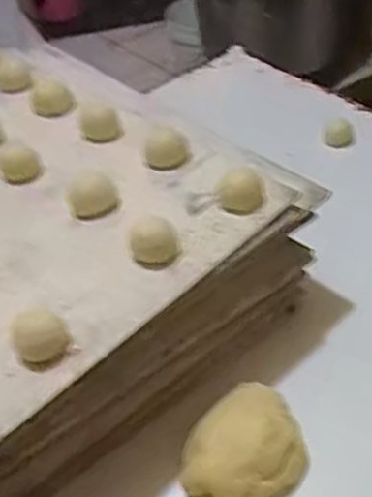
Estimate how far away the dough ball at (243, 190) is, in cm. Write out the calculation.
Opposite edges: (215, 190), (265, 190)
True span: about 5.3 cm
Apparent span = 265 - 215 = 50 px
Focal length: about 640 px
Distance from the camera = focal length * true span / apparent span = 640 * 5.3 / 50 = 67.8 cm
